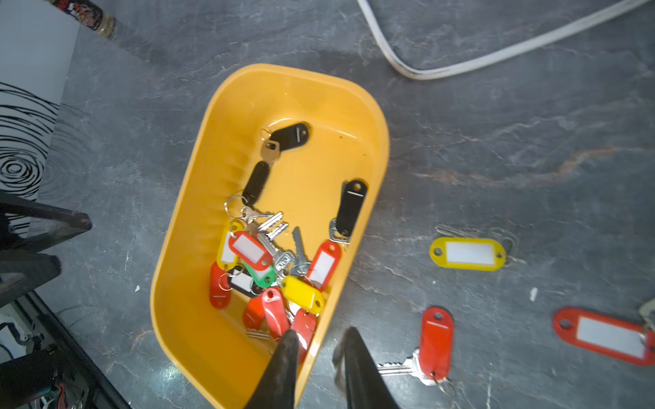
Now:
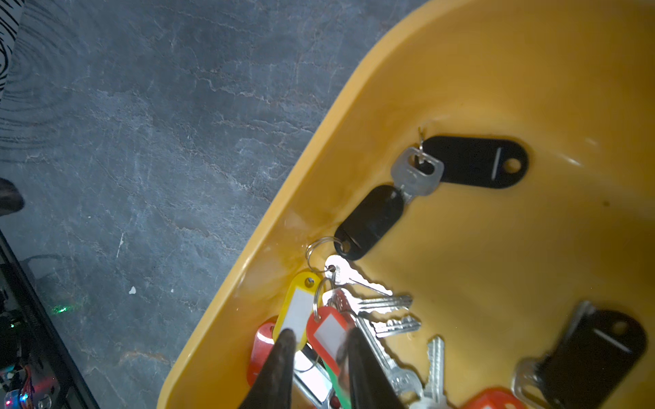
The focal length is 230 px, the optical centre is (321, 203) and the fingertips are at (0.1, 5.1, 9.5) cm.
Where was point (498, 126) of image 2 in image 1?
[297, 118]
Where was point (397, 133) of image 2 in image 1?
[257, 135]
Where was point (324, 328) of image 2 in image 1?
[241, 243]
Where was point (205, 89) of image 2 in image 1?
[169, 146]
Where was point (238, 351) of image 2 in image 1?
[202, 280]
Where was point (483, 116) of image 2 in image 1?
[291, 116]
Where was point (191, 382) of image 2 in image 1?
[167, 286]
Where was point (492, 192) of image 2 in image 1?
[300, 148]
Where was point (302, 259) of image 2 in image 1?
[227, 214]
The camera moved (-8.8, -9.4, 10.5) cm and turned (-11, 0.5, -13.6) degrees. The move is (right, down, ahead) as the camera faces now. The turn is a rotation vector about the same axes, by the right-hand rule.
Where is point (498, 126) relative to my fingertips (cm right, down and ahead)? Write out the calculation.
Match in image 1: (297, 118)
Lens distortion: small
With the camera's turn undone = (297, 118) rotated by (11, -0.5, 13.6) degrees = (321, 60)
Parallax in x = 321 - 498 = -177 px
Pixels from centre = 321 - 321 = 0 px
Depth = (focal length * move right - pixels from centre * move ahead) / parallax = (230 * (-8.8) - 0 * 10.5) / (-177) = (-2024 - 0) / (-177) = -2024 / (-177) = 11.4 cm
Right of the camera: about 8.8 cm
Down from the camera: about -3.6 cm
From the fingertips = (right, down, depth) - fingertips = (8.8, -3.6, 11.4) - (0.1, 5.1, 9.5) = (8.7, -8.7, 1.9) cm
Between the fingers? no
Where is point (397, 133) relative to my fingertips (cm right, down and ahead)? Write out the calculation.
Match in image 1: (257, 135)
Lens distortion: small
With the camera's turn undone = (257, 135) rotated by (11, -0.5, 13.6) degrees = (274, 68)
Parallax in x = 274 - 397 = -123 px
Pixels from centre = 274 - 321 = -47 px
Depth = (focal length * move right - pixels from centre * move ahead) / parallax = (230 * (-8.8) - (-47) * 10.5) / (-123) = (-2024 - (-493.5)) / (-123) = -1530.5 / (-123) = 12.4 cm
Right of the camera: about 4.1 cm
Down from the camera: about -3.5 cm
From the fingertips = (right, down, depth) - fingertips = (4.1, -3.5, 12.4) - (0.1, 5.1, 9.5) = (4.0, -8.6, 2.9) cm
Between the fingers? no
